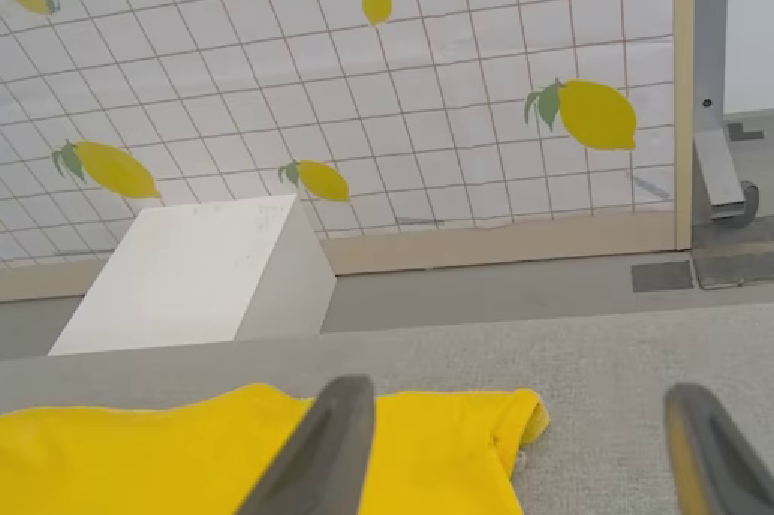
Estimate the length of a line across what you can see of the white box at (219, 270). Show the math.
Physical size: about 26.8 cm
Opposite edges: (95, 280), (328, 262)
Apparent size = sqrt((328 - 95)^2 + (280 - 262)^2) = 234 px
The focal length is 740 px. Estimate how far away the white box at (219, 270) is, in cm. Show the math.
Distance = focal length * physical size / apparent size = 740 * 26.8 / 234 = 84.8 cm
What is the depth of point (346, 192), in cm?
89.1
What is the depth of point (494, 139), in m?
0.823
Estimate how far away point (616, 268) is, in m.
0.897
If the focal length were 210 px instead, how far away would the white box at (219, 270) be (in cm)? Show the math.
Distance = focal length * physical size / apparent size = 210 * 26.8 / 234 = 24.1 cm
